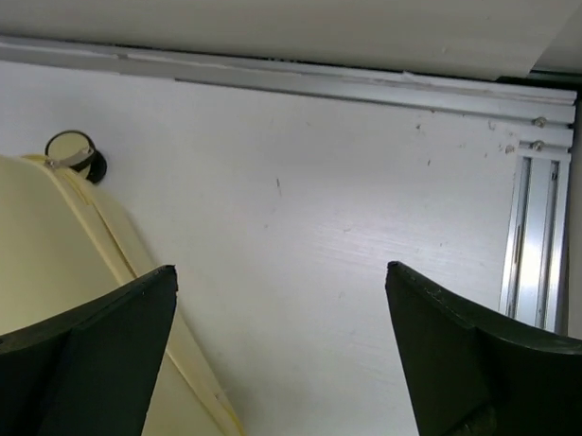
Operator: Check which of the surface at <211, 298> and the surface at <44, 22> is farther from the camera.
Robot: surface at <44, 22>
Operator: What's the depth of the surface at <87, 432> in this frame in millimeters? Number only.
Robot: 85
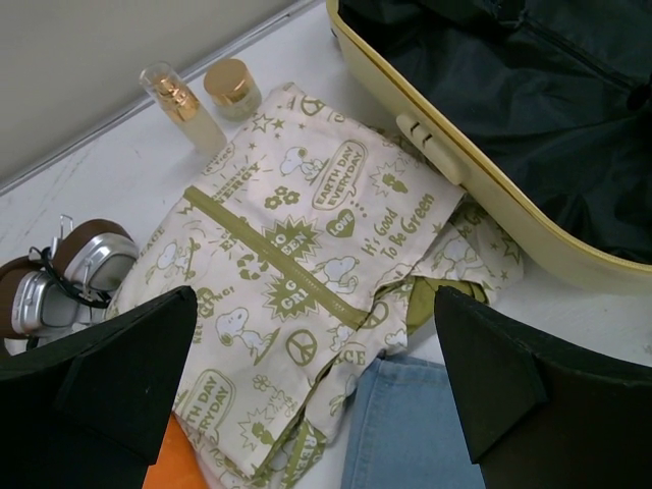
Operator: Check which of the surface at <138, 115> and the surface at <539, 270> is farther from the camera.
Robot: surface at <138, 115>
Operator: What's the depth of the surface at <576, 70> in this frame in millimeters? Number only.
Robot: 392
